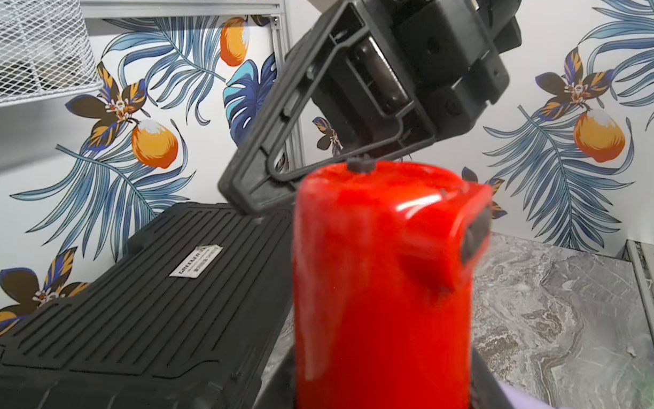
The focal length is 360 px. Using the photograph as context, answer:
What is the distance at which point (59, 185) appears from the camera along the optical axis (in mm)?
553

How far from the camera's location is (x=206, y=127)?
735 millimetres

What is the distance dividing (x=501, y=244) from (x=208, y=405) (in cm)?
50.0

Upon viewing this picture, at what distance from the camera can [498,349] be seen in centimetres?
43.7

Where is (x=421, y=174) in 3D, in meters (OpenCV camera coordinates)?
(0.018, -0.006, 0.067)

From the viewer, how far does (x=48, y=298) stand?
0.58 meters

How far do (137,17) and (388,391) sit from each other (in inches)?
24.92

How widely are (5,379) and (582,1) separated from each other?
80.9cm

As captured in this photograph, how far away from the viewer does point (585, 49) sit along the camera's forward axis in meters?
0.49

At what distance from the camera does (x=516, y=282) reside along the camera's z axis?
1.731 feet

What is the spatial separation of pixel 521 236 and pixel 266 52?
676mm

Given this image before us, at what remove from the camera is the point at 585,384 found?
379 millimetres

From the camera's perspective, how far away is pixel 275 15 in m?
0.78

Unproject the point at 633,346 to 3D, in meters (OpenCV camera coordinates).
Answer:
(0.380, 0.165, 0.407)

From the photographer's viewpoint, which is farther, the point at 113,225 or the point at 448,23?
the point at 113,225

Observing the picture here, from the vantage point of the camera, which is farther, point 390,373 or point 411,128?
point 411,128

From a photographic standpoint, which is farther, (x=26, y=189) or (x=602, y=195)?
(x=602, y=195)

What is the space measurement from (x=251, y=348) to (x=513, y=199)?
0.54m

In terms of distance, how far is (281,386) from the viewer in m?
0.09

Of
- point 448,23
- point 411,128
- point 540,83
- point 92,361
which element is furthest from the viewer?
point 540,83

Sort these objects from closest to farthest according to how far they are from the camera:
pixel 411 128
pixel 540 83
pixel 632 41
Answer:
pixel 411 128
pixel 632 41
pixel 540 83

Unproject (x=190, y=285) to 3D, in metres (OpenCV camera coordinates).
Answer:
(-0.161, 0.089, 0.486)

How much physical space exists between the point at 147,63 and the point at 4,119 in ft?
0.64
